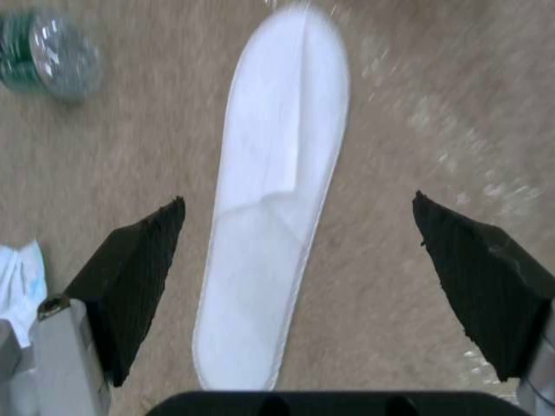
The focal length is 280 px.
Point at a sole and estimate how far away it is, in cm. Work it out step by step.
Position in the image: (271, 219)
Edges: (216, 189), (323, 206)
Size in the image = √((323 − 216)² + (206 − 189)²) = 108 px
True size ≈ 10.1 cm
Distance = focal length × true size / size in the image = 280 × 10.1 / 108 = 26.2 cm
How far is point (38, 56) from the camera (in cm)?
25.5
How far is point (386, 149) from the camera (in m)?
0.24
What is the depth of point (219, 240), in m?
0.27
